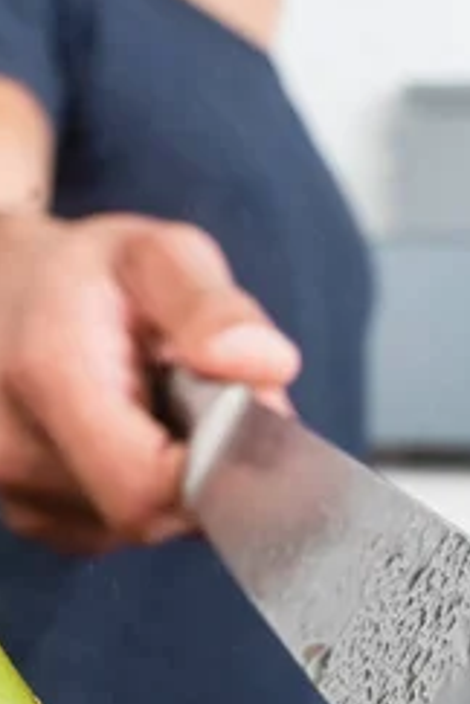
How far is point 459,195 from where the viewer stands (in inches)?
110

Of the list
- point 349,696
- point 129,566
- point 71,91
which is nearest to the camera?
point 349,696

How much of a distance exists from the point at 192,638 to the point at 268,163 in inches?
17.6

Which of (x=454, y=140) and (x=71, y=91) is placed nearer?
(x=71, y=91)

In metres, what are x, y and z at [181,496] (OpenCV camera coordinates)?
(-0.03, 0.07, 0.71)

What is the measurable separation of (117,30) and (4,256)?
43 centimetres

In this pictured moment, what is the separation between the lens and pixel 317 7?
3083mm

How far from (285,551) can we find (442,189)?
2.40 m

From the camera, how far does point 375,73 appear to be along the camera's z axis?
304cm

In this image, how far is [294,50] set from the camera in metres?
3.05

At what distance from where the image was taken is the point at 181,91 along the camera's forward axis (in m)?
1.23

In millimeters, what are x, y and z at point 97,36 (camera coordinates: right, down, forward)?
(-114, -262, 1222)

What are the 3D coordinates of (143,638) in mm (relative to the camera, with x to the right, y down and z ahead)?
(-58, 184, 912)

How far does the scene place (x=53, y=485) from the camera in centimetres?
86

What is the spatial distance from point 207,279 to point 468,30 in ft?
7.95

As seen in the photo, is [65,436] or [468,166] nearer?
[65,436]

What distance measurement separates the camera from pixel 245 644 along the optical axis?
39.8 inches

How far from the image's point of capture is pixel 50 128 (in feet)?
3.71

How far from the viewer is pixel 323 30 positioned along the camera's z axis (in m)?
3.07

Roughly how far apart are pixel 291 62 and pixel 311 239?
6.08ft

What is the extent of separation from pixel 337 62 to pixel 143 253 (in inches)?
92.1

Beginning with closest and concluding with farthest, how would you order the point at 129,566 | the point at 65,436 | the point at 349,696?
1. the point at 349,696
2. the point at 65,436
3. the point at 129,566

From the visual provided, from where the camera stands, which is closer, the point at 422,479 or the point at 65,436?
the point at 65,436
